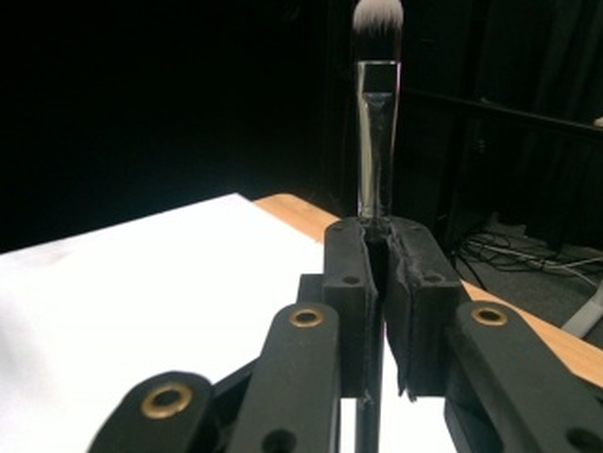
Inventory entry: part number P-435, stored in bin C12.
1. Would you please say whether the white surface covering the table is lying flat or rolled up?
The white surface is lying flat on the table.
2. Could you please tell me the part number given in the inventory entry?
The part number is P-435.
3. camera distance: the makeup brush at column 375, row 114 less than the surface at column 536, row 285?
yep
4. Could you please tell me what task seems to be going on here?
Gripping and holding up a brush
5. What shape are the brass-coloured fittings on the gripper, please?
Round rings
